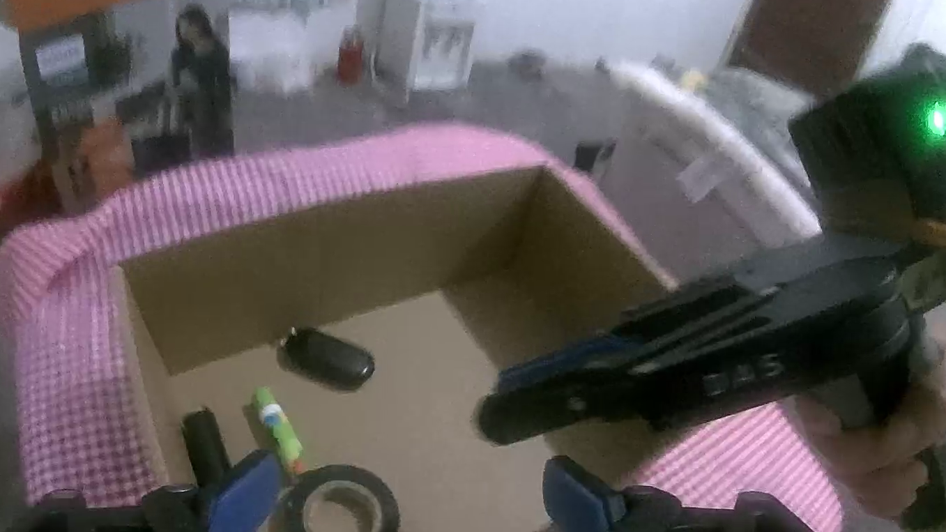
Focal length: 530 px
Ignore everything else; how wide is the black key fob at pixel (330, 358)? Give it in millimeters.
Just about 34 millimeters.
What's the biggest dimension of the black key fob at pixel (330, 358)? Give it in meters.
close to 0.065 meters
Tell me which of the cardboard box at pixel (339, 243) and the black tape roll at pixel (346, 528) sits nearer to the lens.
The black tape roll, I think.
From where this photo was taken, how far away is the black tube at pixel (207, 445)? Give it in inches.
I'd say 11.0 inches.
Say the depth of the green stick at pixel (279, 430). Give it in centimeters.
29.7 centimeters from the camera.
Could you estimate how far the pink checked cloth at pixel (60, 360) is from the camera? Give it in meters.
Approximately 0.307 meters.
